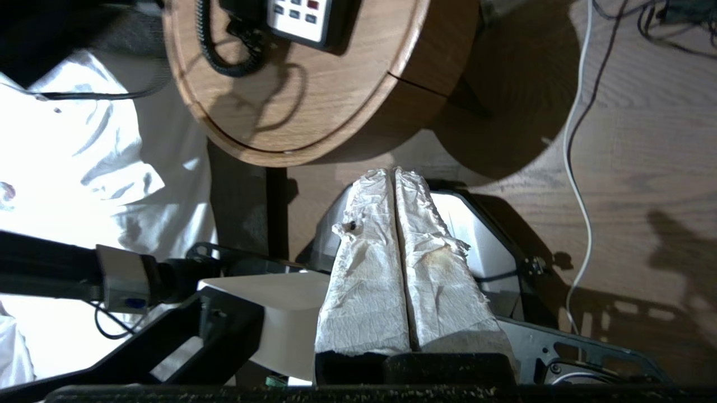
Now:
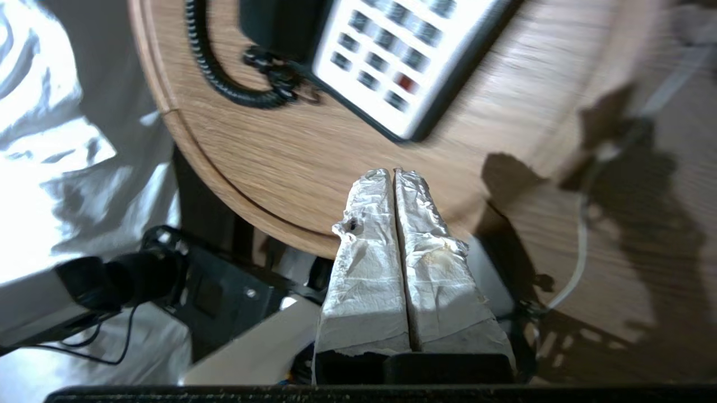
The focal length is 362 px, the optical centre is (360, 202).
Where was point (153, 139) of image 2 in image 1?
[195, 181]
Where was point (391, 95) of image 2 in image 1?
[307, 16]
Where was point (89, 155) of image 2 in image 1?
[145, 187]
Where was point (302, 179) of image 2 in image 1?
[278, 114]
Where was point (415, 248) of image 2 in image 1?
on the gripper
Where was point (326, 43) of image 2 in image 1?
[270, 1]
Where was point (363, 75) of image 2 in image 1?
[291, 11]
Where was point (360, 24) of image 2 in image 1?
out of view
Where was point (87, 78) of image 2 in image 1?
[144, 134]
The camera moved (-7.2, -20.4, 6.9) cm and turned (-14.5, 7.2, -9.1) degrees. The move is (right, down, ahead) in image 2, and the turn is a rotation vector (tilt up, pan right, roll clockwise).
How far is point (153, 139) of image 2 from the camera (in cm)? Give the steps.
Same point in image 1: (195, 181)
Lens distortion: small
With the camera's turn undone = (195, 181) rotated by (14.5, -7.2, 9.1) degrees = (138, 47)
Parallax in y = 47 - 139 = -92 px
Pixels from centre = 47 - 202 = -155 px
Depth = (focal length · move down - pixels from centre · move ahead) / parallax = (362 · (-20.4) - (-155) · 6.9) / (-92) = (-7384.8 - (-1069.5)) / (-92) = -6315.3 / (-92) = 68.6 cm
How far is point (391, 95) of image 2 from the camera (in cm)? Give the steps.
Same point in image 1: (307, 16)
Lens distortion: small
With the camera's turn undone = (307, 16) rotated by (14.5, -7.2, 9.1) degrees = (290, -139)
Parallax in y = -139 - 95 = -234 px
Pixels from centre = -139 - 202 = -341 px
Depth = (focal length · move down - pixels from centre · move ahead) / parallax = (362 · (-20.4) - (-341) · 6.9) / (-234) = (-7384.8 - (-2352.9)) / (-234) = -5031.9 / (-234) = 21.5 cm
